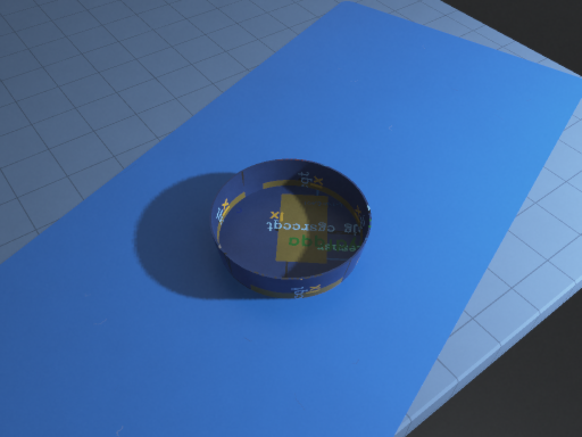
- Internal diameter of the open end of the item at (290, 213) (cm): 11.5
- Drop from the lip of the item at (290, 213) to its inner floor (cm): 2.5
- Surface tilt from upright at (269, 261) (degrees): 90
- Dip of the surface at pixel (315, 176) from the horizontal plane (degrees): 82
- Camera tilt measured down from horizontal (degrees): 48
